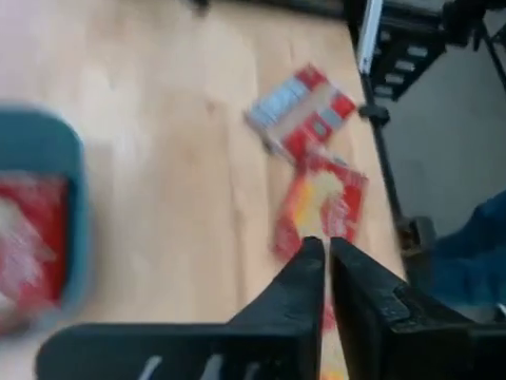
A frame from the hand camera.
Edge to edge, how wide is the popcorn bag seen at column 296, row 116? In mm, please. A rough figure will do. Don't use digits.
one hundred nine millimetres
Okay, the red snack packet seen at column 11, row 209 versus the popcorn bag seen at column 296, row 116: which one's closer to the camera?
the red snack packet
